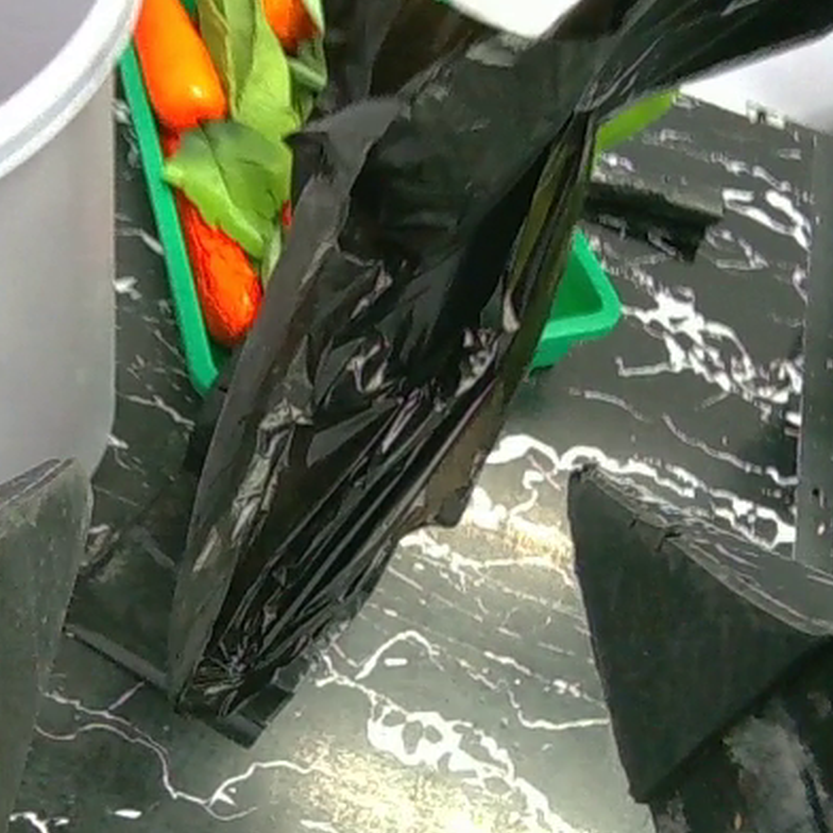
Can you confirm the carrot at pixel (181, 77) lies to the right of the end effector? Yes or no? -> no
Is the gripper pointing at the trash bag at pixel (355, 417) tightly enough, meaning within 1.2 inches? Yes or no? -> no
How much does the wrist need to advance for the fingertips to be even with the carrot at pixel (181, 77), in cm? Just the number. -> 37.9
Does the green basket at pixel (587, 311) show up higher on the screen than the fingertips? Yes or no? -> yes
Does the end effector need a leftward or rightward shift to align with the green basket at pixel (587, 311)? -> right
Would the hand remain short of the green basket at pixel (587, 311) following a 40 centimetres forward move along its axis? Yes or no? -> no
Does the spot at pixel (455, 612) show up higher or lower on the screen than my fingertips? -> lower
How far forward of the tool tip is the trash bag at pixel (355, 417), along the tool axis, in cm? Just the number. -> 6.0
